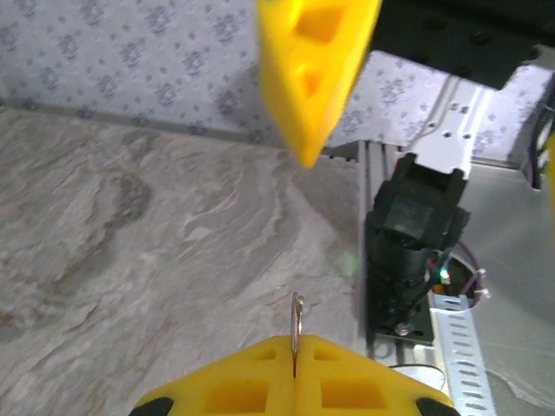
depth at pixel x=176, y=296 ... 42.0 cm.
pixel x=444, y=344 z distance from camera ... 39.6 cm.
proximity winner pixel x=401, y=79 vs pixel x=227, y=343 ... Pixel x=227, y=343.
